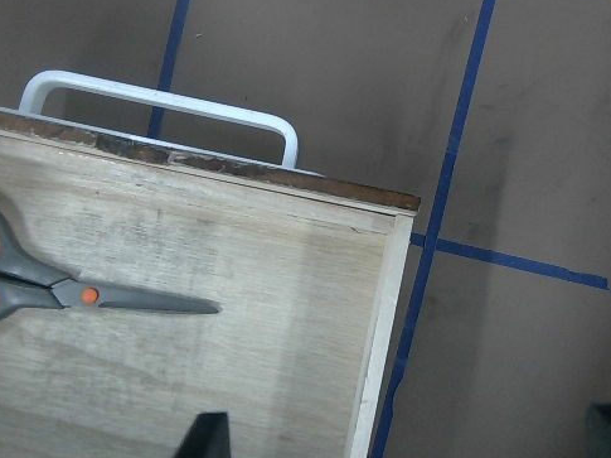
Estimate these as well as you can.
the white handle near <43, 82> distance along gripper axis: 206 mm
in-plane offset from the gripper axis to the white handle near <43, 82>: 206 mm to the left, 115 mm up
